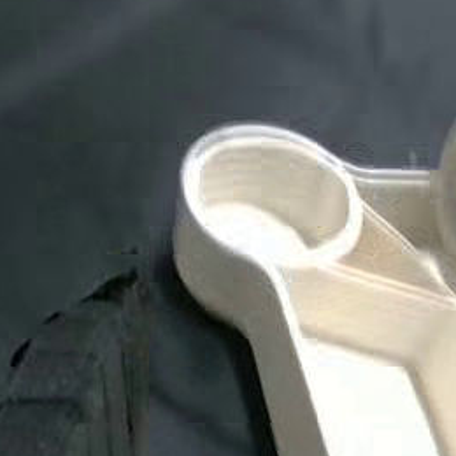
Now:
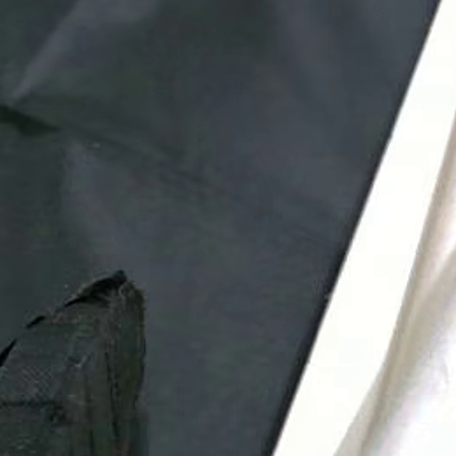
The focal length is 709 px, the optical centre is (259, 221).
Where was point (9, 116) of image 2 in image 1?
out of view
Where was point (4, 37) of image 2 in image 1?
out of view
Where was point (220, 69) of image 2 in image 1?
[50, 201]
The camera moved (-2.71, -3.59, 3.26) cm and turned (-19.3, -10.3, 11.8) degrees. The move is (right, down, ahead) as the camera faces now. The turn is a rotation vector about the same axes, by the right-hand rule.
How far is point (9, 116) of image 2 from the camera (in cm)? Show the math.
Match in image 1: out of view, so can't triangulate
Depth ≈ 22.4 cm
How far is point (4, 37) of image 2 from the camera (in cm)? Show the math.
Match in image 1: out of view, so can't triangulate
Depth ≈ 23.9 cm
